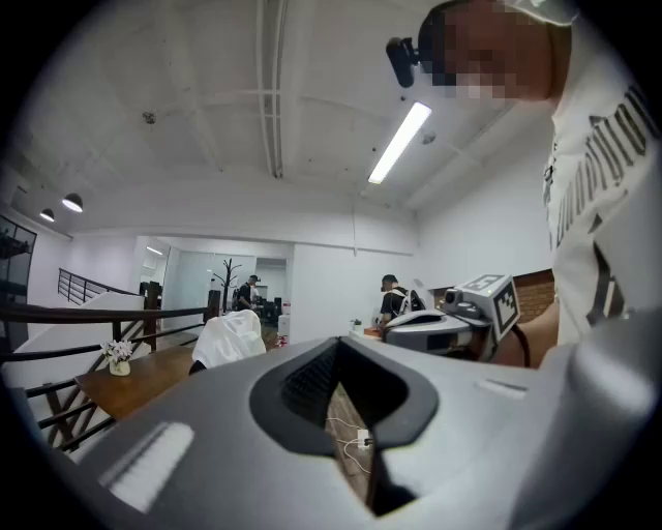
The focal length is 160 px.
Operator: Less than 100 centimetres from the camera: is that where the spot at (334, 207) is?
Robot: No
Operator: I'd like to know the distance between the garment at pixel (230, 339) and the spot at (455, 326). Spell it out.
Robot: Seventy-three centimetres
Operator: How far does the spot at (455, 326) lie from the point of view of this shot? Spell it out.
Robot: Fourteen centimetres
